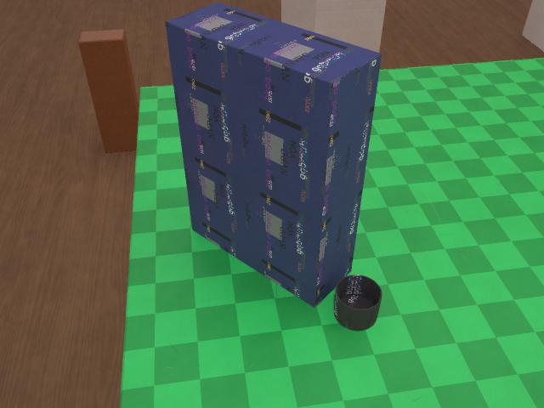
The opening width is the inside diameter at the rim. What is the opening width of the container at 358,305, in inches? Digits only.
1.6
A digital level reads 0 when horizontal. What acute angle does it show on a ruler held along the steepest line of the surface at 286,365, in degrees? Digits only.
0
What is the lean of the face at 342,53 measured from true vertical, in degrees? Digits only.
90
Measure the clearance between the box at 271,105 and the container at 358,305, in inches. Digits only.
0.5
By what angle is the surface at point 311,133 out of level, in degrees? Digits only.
90
